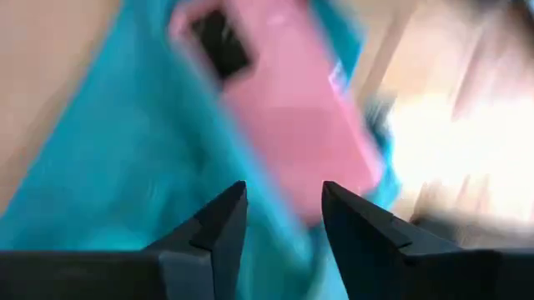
Operator: Estimate the sideways and vertical offset of the pink phone near <253, 40> from the gripper's line of sight. Roughly is fine. Don't use digits.
Robot: left two centimetres, then up six centimetres
Operator: Would the gripper still be short of the pink phone near <253, 40> after advancing 6 centimetres in the direction it points? Answer yes or no.
Robot: yes
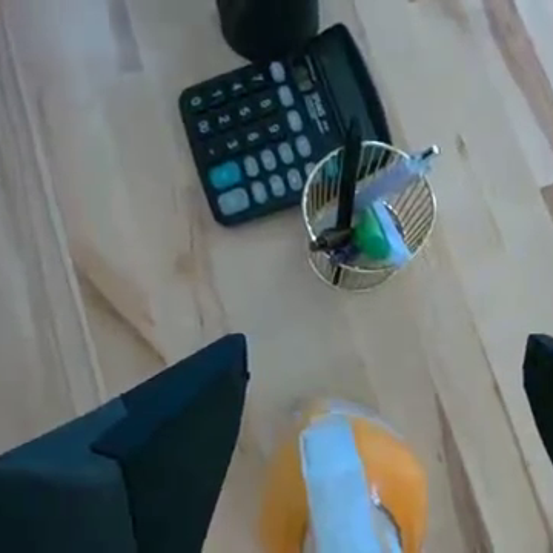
Operator: Estimate the sideways and vertical offset of the black calculator near <264, 114> from the gripper's line of sight. Roughly is fine. Don't use digits.
Robot: left eight centimetres, then up four centimetres
Operator: Would the gripper still be short of the black calculator near <264, 114> after advancing 10 centimetres in the direction it points? Answer yes or no.
Robot: yes
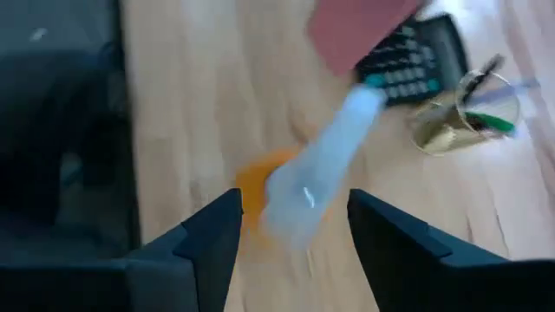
Operator: Estimate the sideways and vertical offset of the black calculator near <408, 64> from the gripper's line of sight. Roughly is fine. Don't use digits.
Robot: right eighteen centimetres, then up four centimetres
Operator: Would the gripper still be short of the black calculator near <408, 64> after advancing 14 centimetres in the direction it points? Answer yes or no.
Robot: yes
